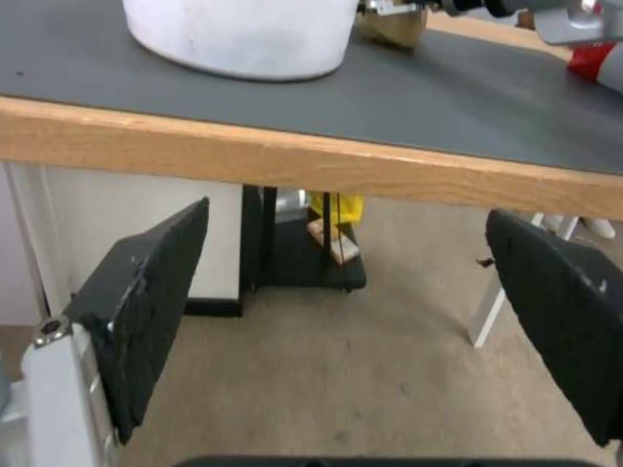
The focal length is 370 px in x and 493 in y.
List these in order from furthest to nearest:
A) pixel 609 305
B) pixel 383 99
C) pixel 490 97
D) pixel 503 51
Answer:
pixel 503 51 > pixel 490 97 > pixel 383 99 > pixel 609 305

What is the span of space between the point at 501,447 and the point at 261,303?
79.5 centimetres

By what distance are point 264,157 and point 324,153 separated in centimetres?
4.1

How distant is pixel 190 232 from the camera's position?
114mm

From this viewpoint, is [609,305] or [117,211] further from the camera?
[117,211]

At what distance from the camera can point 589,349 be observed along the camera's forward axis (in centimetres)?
8.4

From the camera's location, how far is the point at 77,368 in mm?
70

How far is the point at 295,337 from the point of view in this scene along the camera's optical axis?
1171mm

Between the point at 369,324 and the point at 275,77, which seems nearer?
the point at 275,77

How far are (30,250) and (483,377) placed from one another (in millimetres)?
1365

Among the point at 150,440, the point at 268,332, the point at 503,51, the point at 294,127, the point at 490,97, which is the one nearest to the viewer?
the point at 294,127

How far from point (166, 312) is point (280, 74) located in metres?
0.226

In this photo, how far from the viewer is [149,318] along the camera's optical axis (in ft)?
0.300

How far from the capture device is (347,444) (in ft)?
3.144

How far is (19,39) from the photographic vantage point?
0.910 feet

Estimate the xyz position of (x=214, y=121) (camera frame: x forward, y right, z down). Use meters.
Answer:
(0.241, -0.064, -0.056)

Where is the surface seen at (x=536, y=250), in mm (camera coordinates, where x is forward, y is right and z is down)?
(102, 65, 4)

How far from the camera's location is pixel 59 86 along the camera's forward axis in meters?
0.237

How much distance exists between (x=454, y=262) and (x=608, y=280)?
63.18 inches

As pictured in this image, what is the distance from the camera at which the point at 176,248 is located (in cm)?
10.5

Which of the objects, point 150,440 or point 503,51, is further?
point 150,440

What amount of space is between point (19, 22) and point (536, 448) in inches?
51.29

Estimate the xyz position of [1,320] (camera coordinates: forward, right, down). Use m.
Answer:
(1.051, -0.895, 0.188)
